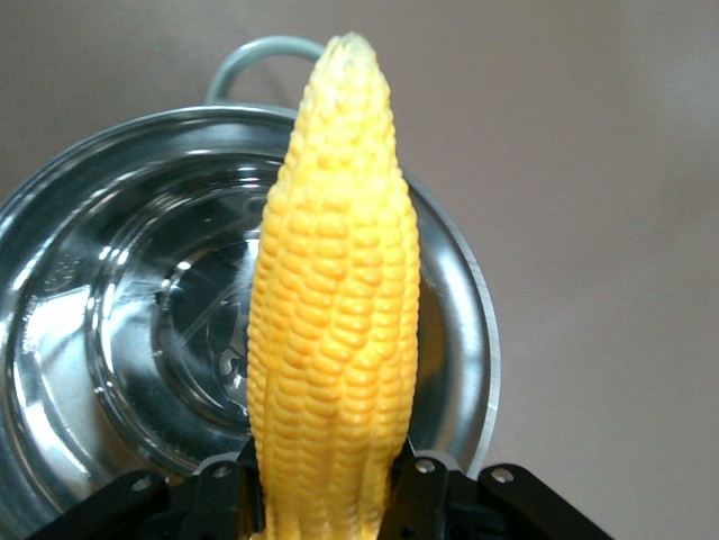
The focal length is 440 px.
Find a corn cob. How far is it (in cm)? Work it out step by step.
Location: (334, 316)
Endpoints: (254, 284), (419, 290)
Size in pixels = sqrt((419 - 254)**2 + (290 - 284)**2) = 165 px
Physical size ~ 4.2 cm
Depth = focal length * physical size / size in pixels = 440 * 4.2 / 165 = 11.2 cm
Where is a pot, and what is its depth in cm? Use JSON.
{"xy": [114, 338], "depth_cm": 24.0}
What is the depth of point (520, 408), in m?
0.35
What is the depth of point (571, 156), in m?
0.33
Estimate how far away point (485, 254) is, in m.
0.33
